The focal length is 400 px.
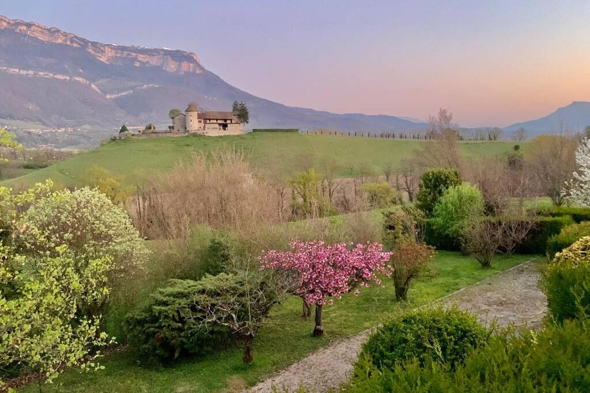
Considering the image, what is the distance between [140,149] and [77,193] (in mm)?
59493

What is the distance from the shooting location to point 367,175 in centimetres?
4719

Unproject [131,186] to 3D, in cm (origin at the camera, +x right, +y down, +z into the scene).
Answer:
(-1510, -96, 3659)

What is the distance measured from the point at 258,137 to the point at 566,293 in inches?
2936

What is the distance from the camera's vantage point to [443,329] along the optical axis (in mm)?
5824

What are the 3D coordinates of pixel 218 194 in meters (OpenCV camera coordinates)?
(-3.45, -0.08, 17.91)

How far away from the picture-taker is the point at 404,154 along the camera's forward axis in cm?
7162

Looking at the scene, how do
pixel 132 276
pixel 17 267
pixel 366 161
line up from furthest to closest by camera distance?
pixel 366 161 → pixel 132 276 → pixel 17 267

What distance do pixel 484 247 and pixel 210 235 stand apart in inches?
401

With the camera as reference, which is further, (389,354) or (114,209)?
(114,209)

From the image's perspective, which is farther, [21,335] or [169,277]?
[169,277]

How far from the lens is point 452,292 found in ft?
41.7

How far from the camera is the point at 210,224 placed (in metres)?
17.1

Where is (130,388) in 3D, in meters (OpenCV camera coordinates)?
(-3.53, 4.12, 8.48)

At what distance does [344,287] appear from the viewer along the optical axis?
9844 millimetres

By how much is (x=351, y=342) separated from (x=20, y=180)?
5194 cm

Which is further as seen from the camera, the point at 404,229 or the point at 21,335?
the point at 404,229

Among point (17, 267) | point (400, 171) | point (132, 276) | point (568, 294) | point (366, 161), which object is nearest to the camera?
point (568, 294)

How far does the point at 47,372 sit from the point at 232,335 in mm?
4778

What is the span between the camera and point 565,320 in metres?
4.43

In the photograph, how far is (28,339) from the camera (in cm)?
593

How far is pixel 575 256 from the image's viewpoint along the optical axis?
8.71 m

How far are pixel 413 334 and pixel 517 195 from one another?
2048cm
